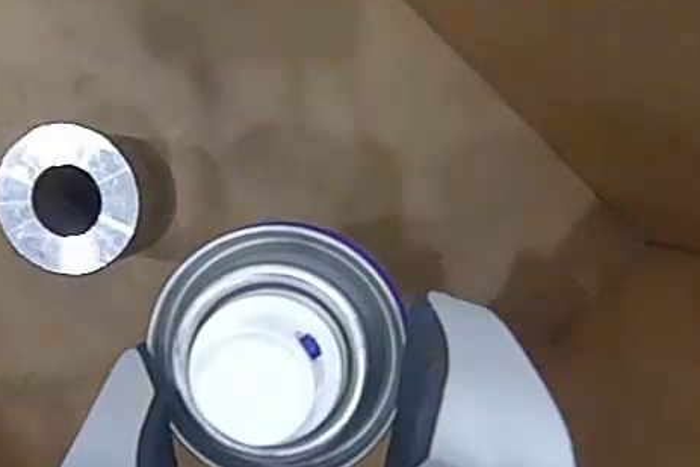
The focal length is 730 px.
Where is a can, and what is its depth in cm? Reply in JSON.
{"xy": [278, 331], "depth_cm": 10.6}
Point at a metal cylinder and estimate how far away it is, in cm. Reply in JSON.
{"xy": [83, 198], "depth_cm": 20.6}
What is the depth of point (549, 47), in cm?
16.5
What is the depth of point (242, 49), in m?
0.226
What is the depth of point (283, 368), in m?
0.105
